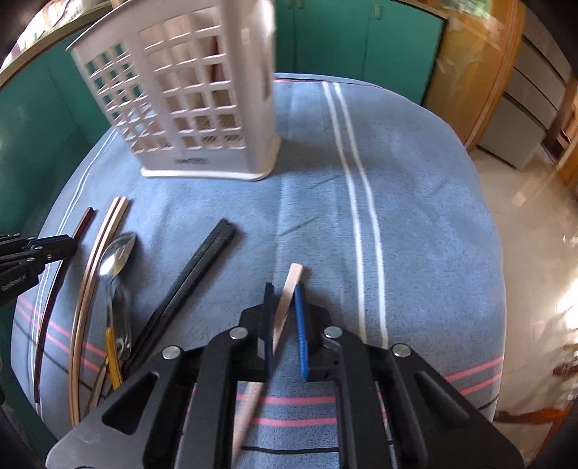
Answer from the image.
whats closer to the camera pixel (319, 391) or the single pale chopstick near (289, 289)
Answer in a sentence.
Looking at pixel (319, 391) and the single pale chopstick near (289, 289), what sits nearer the lens is pixel (319, 391).
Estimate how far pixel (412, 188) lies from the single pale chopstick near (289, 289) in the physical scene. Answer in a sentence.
The segment joining the single pale chopstick near (289, 289) and pixel (412, 188) has a length of 5.1 inches.
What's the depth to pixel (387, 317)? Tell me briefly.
The z-distance from the camera to pixel (387, 317) is 4.7 inches.
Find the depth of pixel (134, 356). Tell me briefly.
Along the camera's viewing axis, pixel (134, 356) is 4.1 inches out.
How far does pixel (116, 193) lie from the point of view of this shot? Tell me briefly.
Pixel (116, 193) appears at a camera distance of 6.9 inches.
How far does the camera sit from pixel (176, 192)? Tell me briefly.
The distance from the camera to pixel (176, 192) is 6.7 inches.
